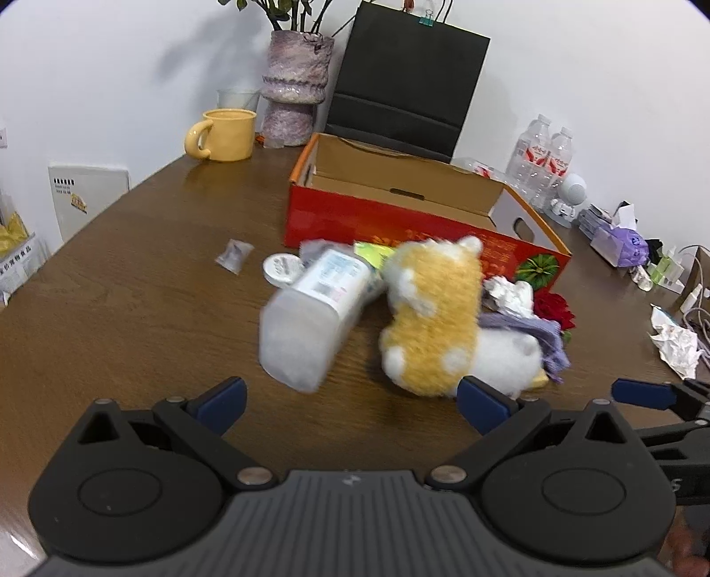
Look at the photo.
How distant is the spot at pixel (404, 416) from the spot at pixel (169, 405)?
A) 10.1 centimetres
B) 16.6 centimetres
B)
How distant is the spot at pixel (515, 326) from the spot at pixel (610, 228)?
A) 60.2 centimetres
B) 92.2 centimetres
A)
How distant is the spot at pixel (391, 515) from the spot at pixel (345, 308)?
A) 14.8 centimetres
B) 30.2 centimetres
A)
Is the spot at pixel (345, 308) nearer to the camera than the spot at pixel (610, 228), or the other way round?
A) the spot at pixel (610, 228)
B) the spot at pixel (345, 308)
B)
